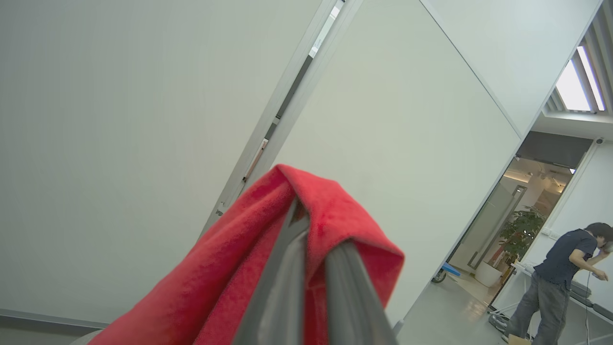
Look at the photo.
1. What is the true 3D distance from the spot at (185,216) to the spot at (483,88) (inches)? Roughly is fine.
43 inches.
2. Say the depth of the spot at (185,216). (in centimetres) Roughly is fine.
59 centimetres.
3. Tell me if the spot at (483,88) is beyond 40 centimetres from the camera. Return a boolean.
True
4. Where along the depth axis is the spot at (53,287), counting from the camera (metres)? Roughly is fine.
0.52 metres.
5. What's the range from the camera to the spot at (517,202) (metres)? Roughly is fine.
3.72 metres.
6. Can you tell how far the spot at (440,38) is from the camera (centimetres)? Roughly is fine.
70 centimetres.
